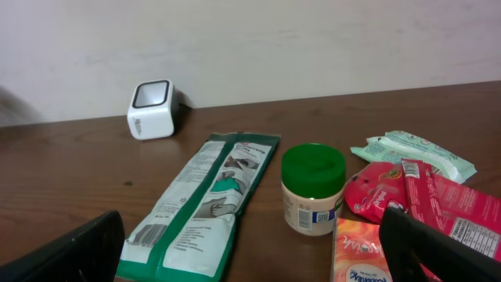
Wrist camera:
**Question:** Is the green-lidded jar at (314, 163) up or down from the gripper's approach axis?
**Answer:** down

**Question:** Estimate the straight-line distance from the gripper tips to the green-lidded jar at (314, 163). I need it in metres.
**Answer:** 0.175 metres

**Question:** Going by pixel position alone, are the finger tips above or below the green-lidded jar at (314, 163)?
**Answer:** below

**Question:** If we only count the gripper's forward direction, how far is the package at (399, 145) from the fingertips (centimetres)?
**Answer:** 25.1 centimetres

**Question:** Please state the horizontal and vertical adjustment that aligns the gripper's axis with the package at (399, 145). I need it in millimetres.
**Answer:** right 212 millimetres and down 84 millimetres

